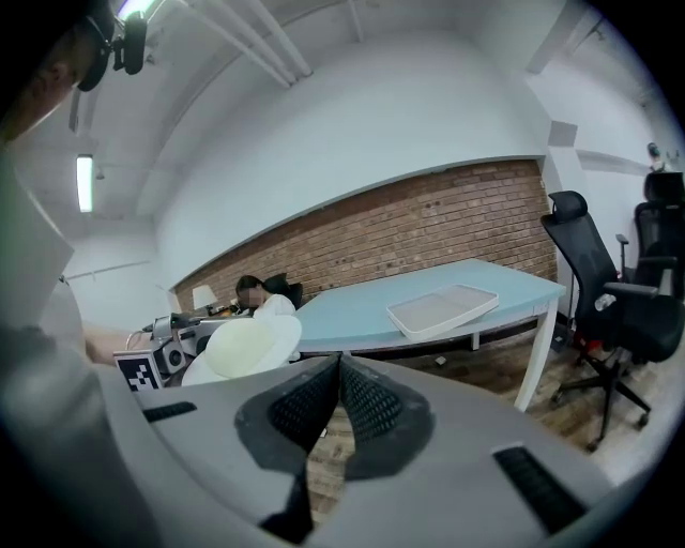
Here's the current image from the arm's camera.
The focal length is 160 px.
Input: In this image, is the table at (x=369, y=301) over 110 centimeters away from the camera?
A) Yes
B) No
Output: B)
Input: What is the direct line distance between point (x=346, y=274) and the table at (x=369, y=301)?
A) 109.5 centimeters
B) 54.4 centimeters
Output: B)
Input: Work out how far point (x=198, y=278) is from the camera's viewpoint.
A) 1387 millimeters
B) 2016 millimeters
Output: B)
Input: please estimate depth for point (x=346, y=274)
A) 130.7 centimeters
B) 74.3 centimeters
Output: A)
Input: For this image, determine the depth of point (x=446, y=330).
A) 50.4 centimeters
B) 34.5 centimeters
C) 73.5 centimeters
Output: B)
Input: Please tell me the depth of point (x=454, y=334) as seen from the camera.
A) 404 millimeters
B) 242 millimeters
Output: A)
